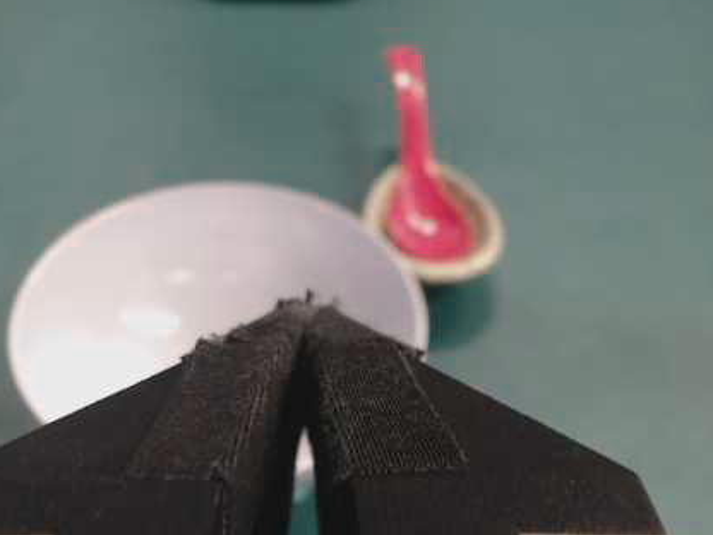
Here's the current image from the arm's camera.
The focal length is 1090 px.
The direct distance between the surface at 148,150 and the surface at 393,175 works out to 12 centimetres.
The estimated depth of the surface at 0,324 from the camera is 42 centimetres.
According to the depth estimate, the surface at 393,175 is 47 centimetres from the camera.
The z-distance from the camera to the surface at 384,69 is 56 centimetres.
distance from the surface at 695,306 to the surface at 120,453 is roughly 39 centimetres
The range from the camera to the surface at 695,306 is 45 centimetres.
